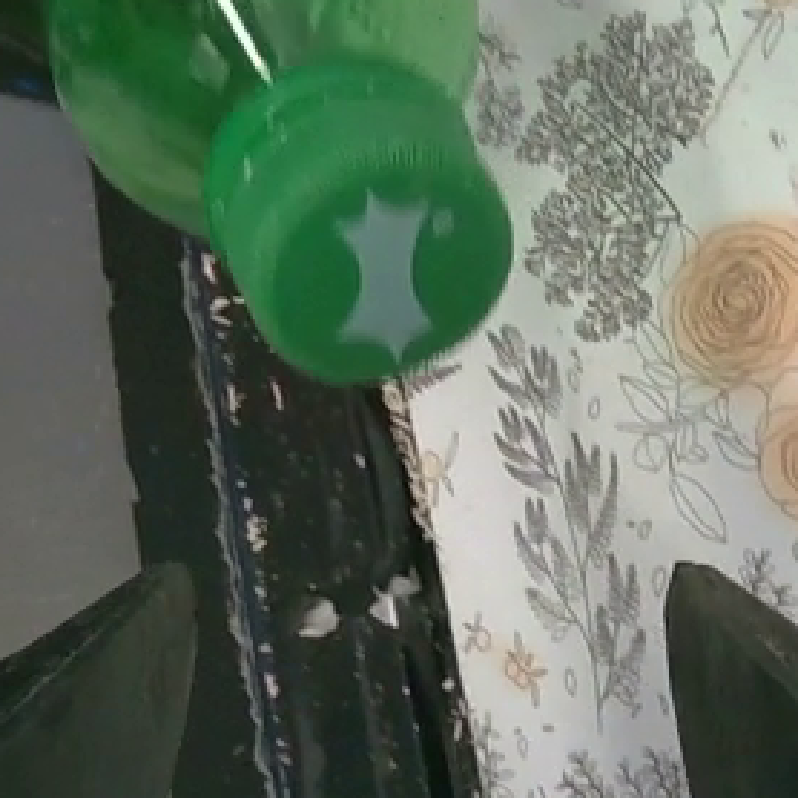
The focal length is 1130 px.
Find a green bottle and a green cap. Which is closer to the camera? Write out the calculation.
Green bottle: pixel (256, 10), depth ≈ 13.8 cm
Green cap: pixel (360, 219), depth ≈ 11.3 cm
Comparison: 11.3 < 13.8
Closer to the camera: green cap
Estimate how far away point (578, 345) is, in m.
0.296
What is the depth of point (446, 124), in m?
0.119
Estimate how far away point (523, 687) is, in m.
0.298
